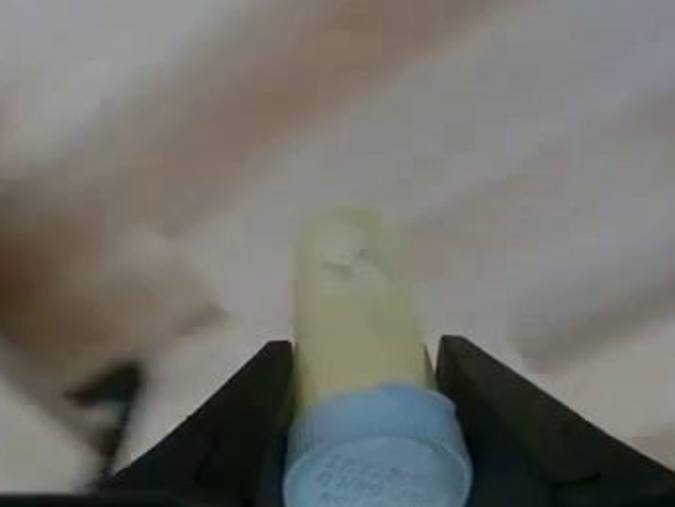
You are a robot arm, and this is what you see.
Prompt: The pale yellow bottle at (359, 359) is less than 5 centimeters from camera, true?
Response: No

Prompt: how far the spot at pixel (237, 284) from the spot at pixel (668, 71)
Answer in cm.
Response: ~14.9 centimeters

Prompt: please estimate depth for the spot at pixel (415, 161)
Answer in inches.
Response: It's 7.9 inches away.

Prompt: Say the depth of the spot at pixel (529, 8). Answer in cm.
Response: About 17.8 centimeters from the camera.

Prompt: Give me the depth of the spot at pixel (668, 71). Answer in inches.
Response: Around 7.5 inches.

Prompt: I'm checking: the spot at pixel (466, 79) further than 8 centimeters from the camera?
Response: Yes

